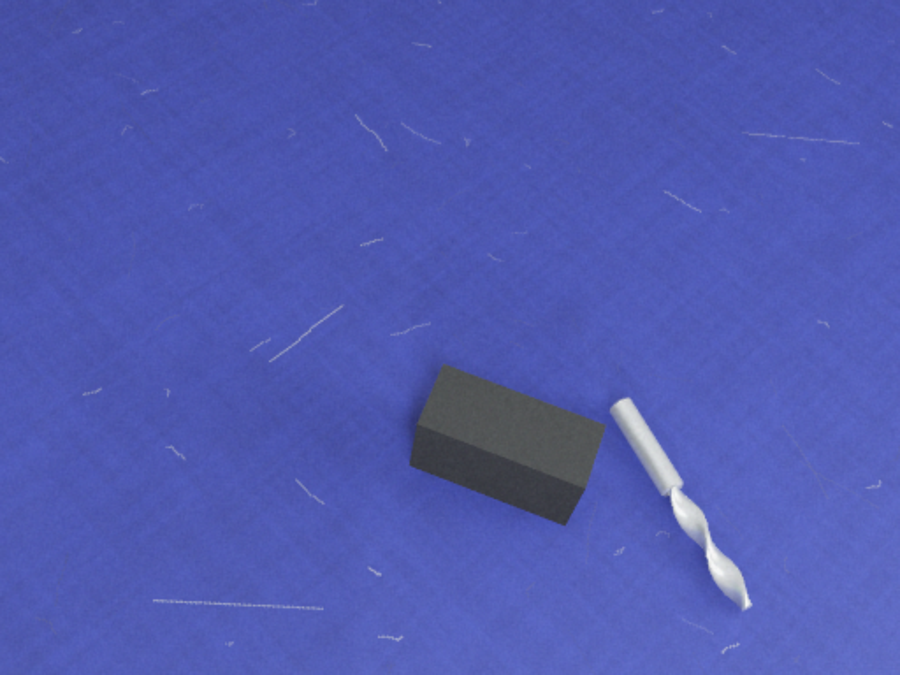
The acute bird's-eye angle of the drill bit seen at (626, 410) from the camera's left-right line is 63 deg.
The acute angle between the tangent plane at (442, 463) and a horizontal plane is 90 deg.
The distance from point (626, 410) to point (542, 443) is 0.050m.
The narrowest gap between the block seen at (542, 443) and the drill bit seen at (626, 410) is 0.017m.
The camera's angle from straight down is 32 deg.
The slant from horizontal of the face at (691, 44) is 0 deg.
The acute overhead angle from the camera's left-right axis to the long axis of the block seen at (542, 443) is 20 deg.
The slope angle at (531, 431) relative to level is 0 deg.
